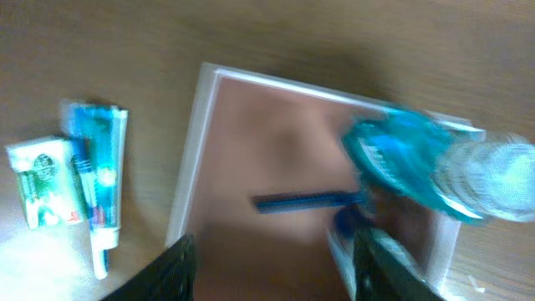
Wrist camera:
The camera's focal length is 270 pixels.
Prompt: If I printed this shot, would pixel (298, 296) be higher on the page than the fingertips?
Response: no

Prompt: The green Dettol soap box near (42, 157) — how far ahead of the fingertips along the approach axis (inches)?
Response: 6.8 inches

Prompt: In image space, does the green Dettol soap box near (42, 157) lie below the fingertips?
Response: no

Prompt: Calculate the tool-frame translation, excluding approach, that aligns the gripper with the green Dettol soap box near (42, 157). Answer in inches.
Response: left 9.0 inches; down 2.0 inches

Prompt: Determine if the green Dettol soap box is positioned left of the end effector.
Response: yes

